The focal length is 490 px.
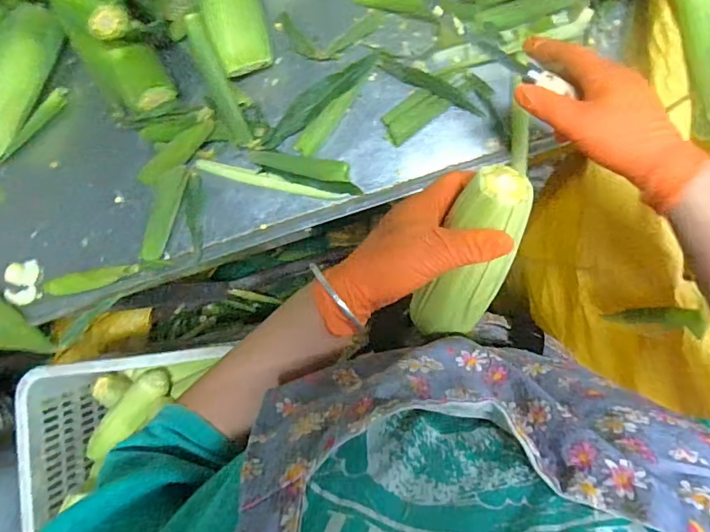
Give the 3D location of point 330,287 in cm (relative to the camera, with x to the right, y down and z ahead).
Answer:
(-1.7, 1.5, 36.5)

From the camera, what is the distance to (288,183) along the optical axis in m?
0.607

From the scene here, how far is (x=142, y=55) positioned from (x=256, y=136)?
174 mm

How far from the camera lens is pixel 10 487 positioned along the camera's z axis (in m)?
0.871

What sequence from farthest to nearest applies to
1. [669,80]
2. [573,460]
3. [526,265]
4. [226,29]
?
[526,265], [226,29], [669,80], [573,460]

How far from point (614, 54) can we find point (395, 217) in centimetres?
39.8

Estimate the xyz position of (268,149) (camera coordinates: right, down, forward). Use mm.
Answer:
(-104, -143, 596)

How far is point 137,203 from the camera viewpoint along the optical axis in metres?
0.662

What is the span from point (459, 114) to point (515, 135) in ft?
0.235

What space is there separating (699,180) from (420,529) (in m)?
0.311

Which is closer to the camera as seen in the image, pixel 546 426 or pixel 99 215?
pixel 546 426

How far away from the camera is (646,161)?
1.171ft

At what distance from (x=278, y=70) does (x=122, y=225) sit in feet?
0.944

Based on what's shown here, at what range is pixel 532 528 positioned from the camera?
19.7 cm

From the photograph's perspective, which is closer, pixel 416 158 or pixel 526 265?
pixel 416 158

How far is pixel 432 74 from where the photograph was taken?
0.576 meters

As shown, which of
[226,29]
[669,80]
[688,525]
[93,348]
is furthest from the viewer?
[93,348]

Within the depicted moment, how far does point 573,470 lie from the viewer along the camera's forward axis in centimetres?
21.8

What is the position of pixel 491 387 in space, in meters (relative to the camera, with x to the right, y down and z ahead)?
(0.077, 0.068, 0.275)

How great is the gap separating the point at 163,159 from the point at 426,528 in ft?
1.760

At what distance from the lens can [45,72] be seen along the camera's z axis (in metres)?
0.645

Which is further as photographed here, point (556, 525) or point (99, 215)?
point (99, 215)

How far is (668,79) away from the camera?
0.484 m
